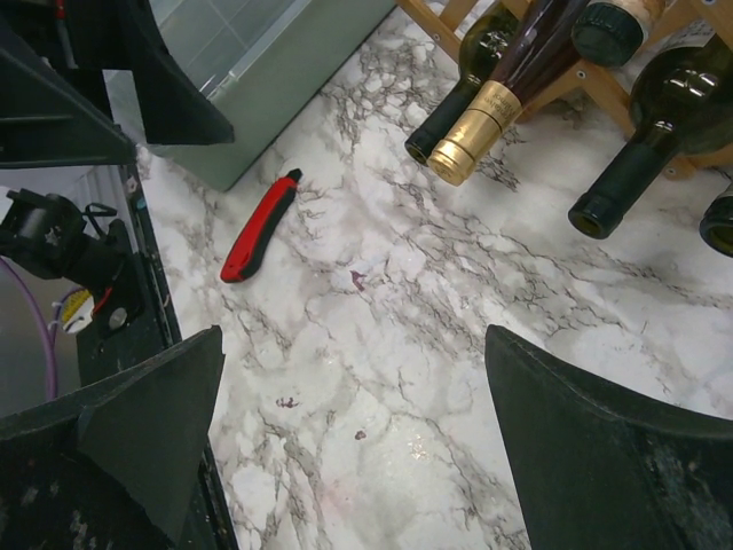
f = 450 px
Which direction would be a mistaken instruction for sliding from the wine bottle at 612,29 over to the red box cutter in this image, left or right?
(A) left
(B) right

B

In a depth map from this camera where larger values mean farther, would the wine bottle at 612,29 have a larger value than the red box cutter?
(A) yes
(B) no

B

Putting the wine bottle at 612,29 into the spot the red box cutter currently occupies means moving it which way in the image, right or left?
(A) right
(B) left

B

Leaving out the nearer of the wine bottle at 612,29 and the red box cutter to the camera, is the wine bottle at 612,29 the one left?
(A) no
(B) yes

A

